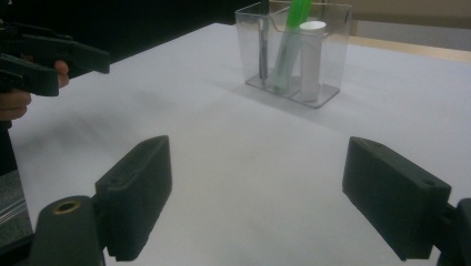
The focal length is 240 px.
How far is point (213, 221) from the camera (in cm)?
19.5
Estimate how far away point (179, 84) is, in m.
0.394
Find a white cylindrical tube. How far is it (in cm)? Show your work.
Position in the image: (311, 28)
Opposite edges: (312, 21), (312, 101)
Apparent size = 101 - 21 = 80 px
Real size ≈ 8.8 cm
Depth = focal length × real size / apparent size = 240 × 8.8 / 80 = 26.4 cm
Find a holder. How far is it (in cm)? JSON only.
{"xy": [293, 57], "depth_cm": 27.3}
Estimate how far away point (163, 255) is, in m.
0.177
